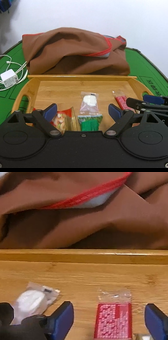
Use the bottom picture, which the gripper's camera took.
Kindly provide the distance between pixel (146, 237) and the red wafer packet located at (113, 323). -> roughly 120 mm
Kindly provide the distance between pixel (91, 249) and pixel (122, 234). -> roughly 48 mm
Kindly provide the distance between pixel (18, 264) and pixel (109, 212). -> roughly 163 mm
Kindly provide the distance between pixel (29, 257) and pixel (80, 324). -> roughly 151 mm
